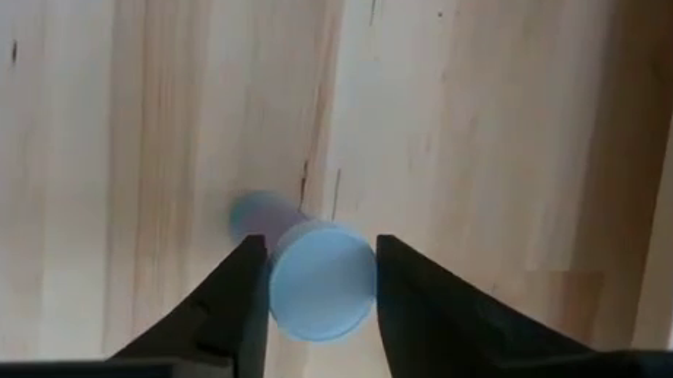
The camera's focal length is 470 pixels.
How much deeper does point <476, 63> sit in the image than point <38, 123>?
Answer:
0.049 metres
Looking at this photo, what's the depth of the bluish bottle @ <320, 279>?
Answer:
0.103 metres
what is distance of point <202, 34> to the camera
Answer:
0.140 metres
